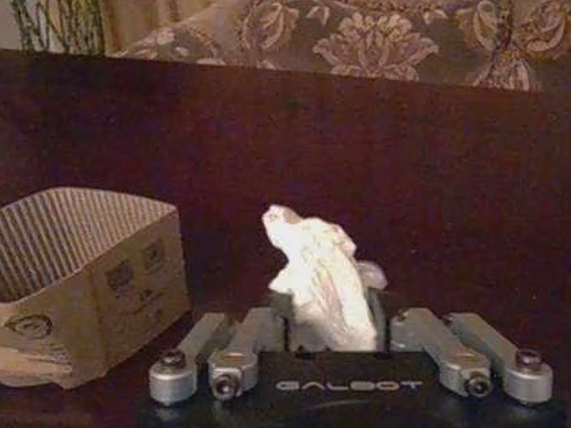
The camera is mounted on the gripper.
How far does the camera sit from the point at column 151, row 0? about 245.5 centimeters
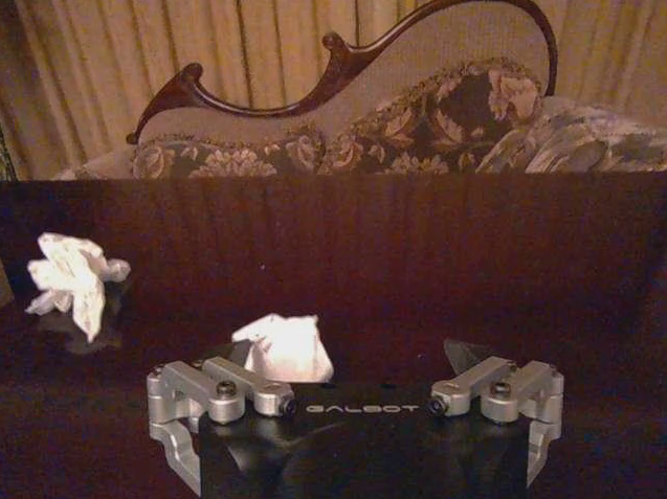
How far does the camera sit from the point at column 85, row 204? about 46.8 centimeters
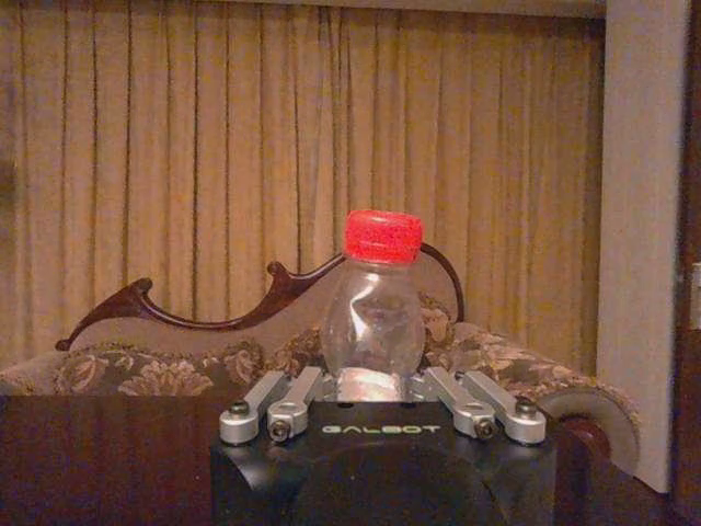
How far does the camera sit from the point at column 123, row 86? about 225.8 centimeters
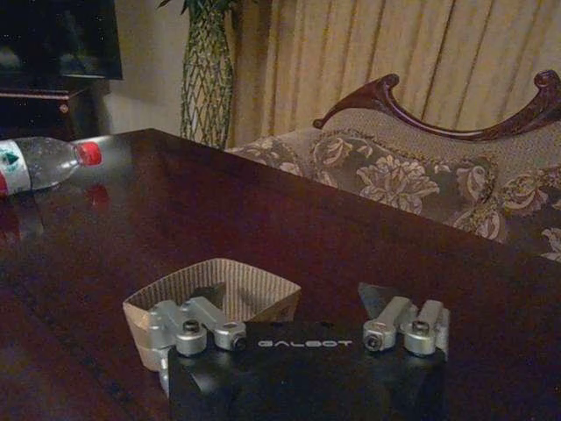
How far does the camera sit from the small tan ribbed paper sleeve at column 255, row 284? about 22.5 centimeters
